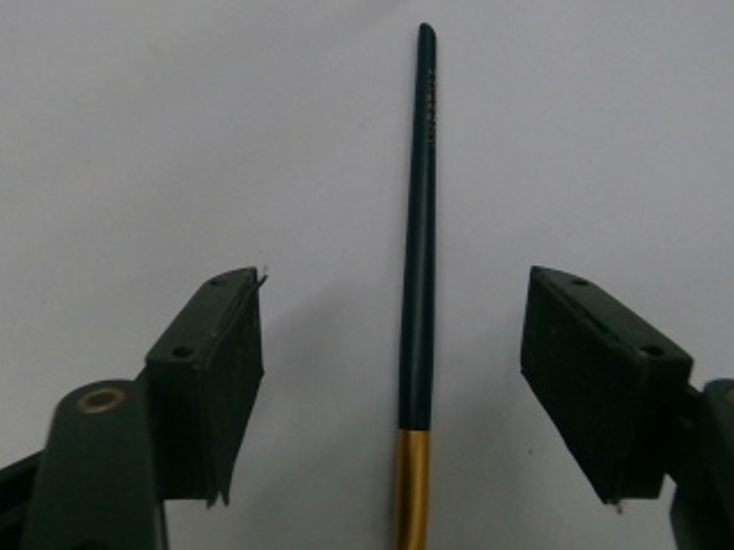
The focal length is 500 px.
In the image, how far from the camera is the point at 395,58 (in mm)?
145

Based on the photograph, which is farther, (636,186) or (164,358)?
(636,186)

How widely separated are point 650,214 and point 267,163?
10.3 cm

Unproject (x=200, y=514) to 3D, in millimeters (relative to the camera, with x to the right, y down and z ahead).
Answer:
(-40, 58, 118)

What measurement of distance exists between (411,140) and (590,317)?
0.255 feet

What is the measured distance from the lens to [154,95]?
14.4cm

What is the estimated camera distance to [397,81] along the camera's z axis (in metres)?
0.143

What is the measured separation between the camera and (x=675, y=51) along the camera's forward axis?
143 mm

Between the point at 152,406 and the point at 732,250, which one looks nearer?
the point at 152,406

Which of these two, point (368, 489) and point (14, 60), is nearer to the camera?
point (368, 489)

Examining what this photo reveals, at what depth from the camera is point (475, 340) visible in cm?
12.7

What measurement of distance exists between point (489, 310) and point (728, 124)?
0.273 feet

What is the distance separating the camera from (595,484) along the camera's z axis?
0.257ft

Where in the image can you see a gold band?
(414, 484)

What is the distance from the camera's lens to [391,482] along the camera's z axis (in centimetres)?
12.0

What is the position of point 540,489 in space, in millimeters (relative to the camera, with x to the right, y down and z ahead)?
(41, 51, 119)

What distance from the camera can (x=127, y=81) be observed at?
14.6cm
